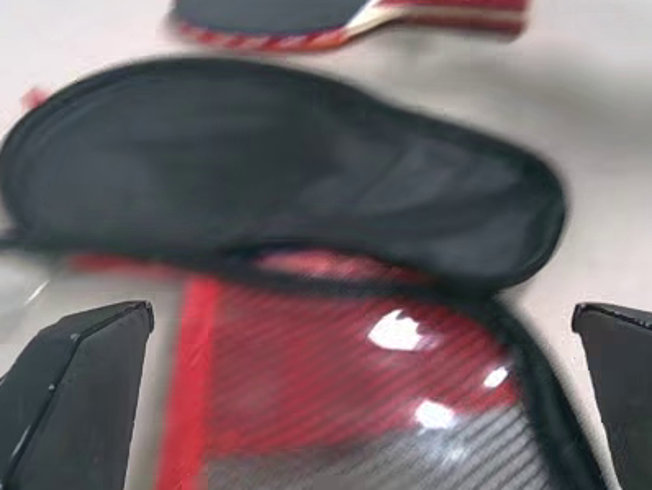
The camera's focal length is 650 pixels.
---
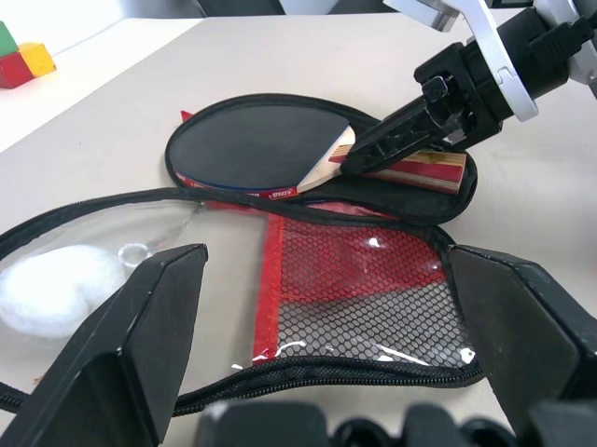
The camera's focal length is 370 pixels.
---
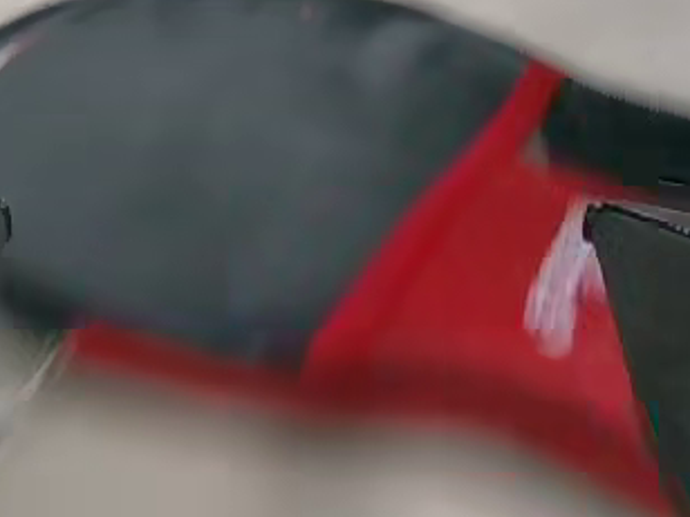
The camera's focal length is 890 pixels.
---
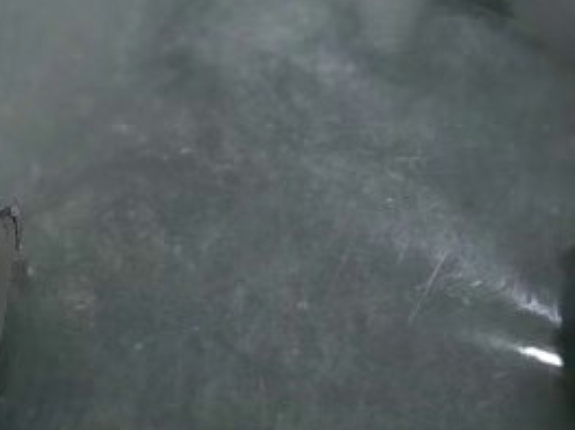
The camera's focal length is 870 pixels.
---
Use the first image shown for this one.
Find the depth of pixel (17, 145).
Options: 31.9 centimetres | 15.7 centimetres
31.9 centimetres
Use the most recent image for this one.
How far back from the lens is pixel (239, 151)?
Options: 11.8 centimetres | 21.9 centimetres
11.8 centimetres
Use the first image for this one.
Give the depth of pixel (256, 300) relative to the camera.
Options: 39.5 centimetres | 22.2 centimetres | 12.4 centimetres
22.2 centimetres
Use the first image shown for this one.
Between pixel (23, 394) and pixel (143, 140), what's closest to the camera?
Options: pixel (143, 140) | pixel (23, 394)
pixel (23, 394)
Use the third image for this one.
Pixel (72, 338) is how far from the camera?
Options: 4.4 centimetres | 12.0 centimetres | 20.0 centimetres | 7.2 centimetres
20.0 centimetres
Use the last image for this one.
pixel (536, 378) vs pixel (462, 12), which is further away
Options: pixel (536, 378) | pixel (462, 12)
pixel (462, 12)
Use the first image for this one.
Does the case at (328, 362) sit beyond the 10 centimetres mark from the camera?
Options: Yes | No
Yes
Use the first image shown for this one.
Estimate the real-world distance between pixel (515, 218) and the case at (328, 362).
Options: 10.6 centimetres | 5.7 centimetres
10.6 centimetres
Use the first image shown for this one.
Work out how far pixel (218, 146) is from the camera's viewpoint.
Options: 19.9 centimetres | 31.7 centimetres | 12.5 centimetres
31.7 centimetres
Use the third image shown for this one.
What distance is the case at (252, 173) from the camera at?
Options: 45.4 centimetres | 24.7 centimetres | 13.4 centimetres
24.7 centimetres
